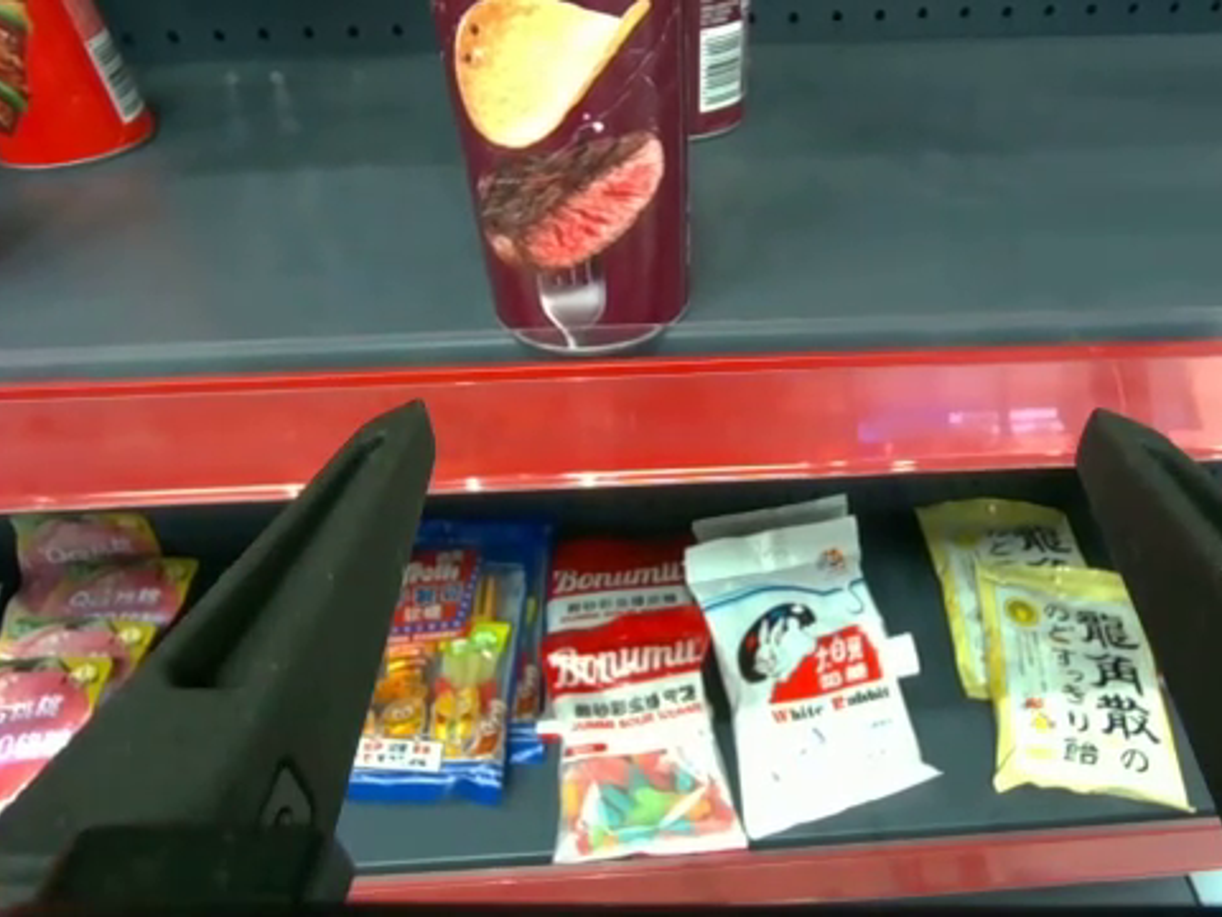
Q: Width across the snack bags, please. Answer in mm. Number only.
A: 124
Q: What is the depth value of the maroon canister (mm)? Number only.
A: 220
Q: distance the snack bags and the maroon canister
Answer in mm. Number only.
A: 470
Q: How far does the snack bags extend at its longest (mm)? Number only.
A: 240
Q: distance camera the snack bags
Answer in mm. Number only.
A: 600
